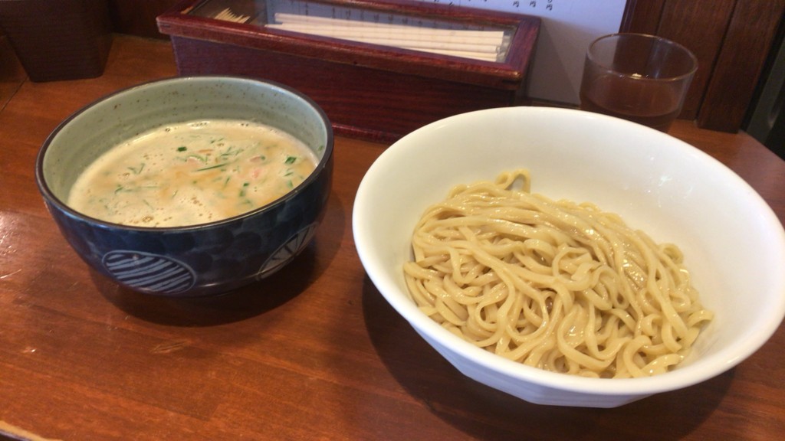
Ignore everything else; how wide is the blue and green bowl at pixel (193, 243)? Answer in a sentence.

It measures about 5.7 inches.

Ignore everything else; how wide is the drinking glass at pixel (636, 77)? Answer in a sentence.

It measures about 2.7 inches.

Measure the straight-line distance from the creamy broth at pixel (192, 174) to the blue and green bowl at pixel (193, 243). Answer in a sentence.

My estimate is 3.5 inches.

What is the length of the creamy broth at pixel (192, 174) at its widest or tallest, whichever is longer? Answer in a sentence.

It comes to about 5.5 inches.

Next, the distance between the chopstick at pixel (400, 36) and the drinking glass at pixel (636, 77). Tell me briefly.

Looks like 6.2 inches.

